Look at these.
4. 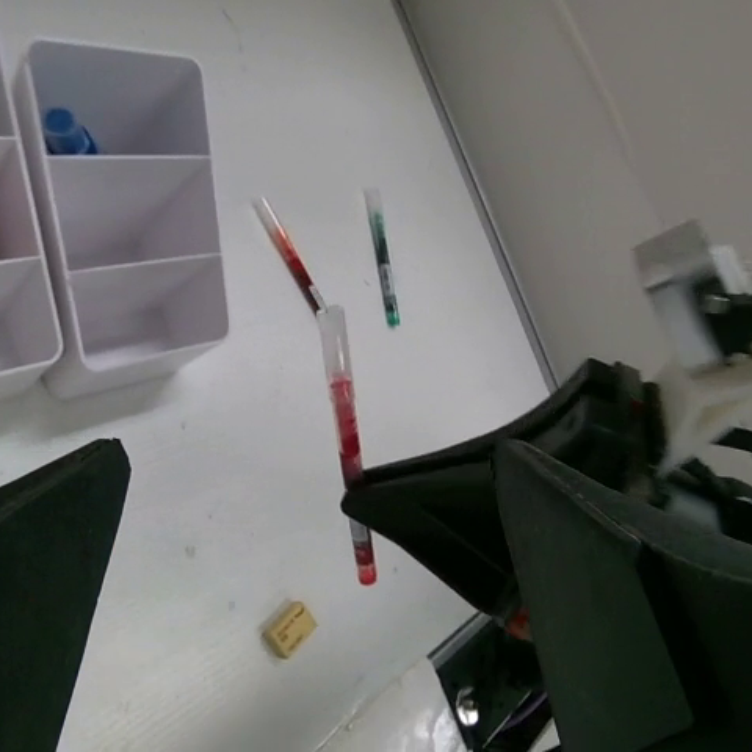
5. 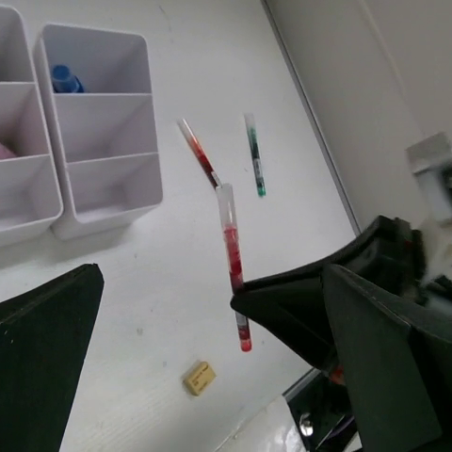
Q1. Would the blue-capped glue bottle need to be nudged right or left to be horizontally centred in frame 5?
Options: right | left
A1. right

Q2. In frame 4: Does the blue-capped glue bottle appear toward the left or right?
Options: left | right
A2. left

